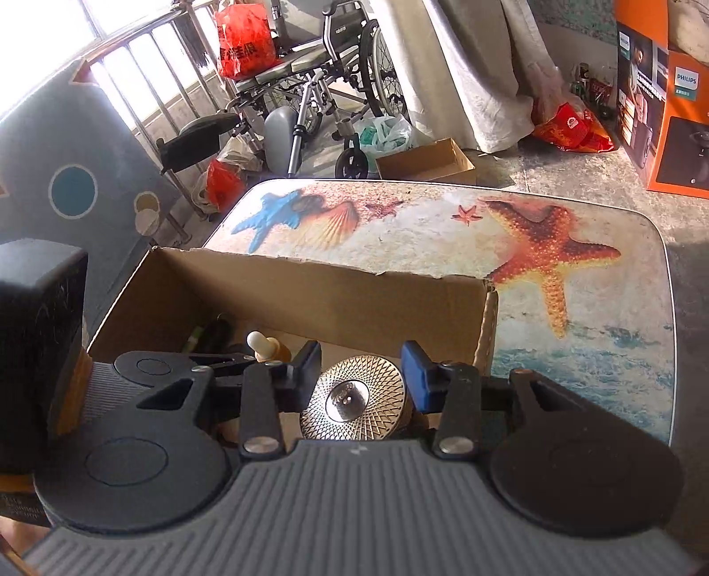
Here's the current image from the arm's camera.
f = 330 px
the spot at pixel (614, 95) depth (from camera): 1064 mm
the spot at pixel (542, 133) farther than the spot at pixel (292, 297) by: 808 mm
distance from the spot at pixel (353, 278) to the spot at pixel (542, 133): 1233 mm
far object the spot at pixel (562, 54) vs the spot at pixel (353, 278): the spot at pixel (562, 54)
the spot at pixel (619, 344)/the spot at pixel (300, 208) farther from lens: the spot at pixel (300, 208)
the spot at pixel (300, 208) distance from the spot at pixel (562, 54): 1575 mm
